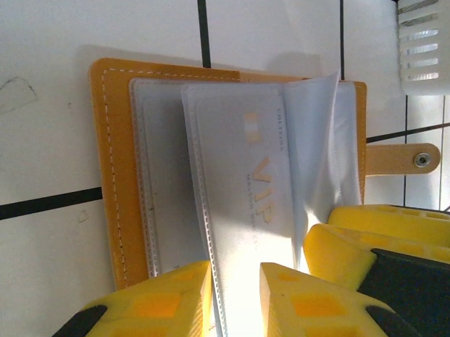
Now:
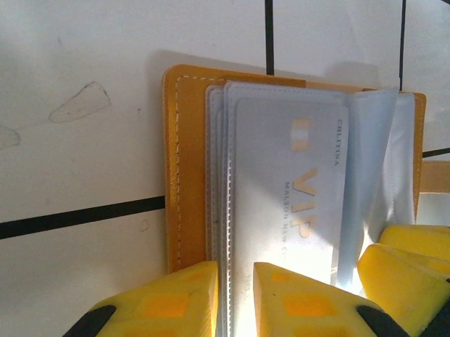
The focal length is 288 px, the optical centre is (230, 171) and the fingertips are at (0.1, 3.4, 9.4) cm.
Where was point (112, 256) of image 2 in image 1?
[50, 248]
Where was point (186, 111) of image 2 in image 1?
[115, 103]
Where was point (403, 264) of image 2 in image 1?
[338, 239]
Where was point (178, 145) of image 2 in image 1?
[110, 136]
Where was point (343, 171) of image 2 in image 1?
[286, 155]
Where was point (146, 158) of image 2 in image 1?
[79, 151]
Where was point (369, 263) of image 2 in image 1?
[312, 241]
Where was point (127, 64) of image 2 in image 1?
[52, 58]
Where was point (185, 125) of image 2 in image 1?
[114, 116]
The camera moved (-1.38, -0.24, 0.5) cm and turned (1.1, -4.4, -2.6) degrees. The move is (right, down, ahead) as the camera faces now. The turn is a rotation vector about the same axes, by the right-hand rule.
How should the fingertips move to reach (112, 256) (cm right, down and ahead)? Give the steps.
In image 1: (50, 248)
Lens distortion: small
Corrected for the turn = (50, 248) rotated by (-1.1, 4.4, 2.6) degrees = (75, 243)
Parallax in x = 75 - 112 = -37 px
Pixels from centre = 75 - 230 = -155 px
Depth = (focal length · move right - pixels from centre · move ahead) / parallax = (288 · (-1.38) - (-155) · 0.5) / (-37) = (-397.44 - (-77.5)) / (-37) = -319.94 / (-37) = 8.6 cm
Right of the camera = (x - centre x) · depth / focal length = (112 - 230) · 8.6 / 288 = -3.5 cm
Down from the camera = (y - centre y) · depth / focal length = (256 - 171) · 8.6 / 288 = 2.5 cm
Offset = (right, down, depth) - fingertips = (-3.5, 2.5, 8.6) - (0.1, 3.4, 9.4) = (-3.6, -0.9, -0.8) cm
Between the fingers? maybe
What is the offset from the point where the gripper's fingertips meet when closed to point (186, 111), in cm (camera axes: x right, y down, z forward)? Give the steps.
In image 1: (115, 103)
Lens distortion: small
Corrected for the turn = (115, 103) rotated by (-1.1, 4.4, 2.6) degrees = (143, 106)
Parallax in x = 143 - 186 = -43 px
Pixels from centre = 143 - 230 = -87 px
Depth = (focal length · move right - pixels from centre · move ahead) / parallax = (288 · (-1.38) - (-87) · 0.5) / (-43) = (-397.44 - (-43.5)) / (-43) = -353.94 / (-43) = 8.2 cm
Right of the camera = (x - centre x) · depth / focal length = (186 - 230) · 8.2 / 288 = -1.3 cm
Down from the camera = (y - centre y) · depth / focal length = (111 - 171) · 8.2 / 288 = -1.7 cm
Offset = (right, down, depth) - fingertips = (-1.3, -1.7, 8.2) - (0.1, 3.4, 9.4) = (-1.4, -5.1, -1.2) cm
Between the fingers? no
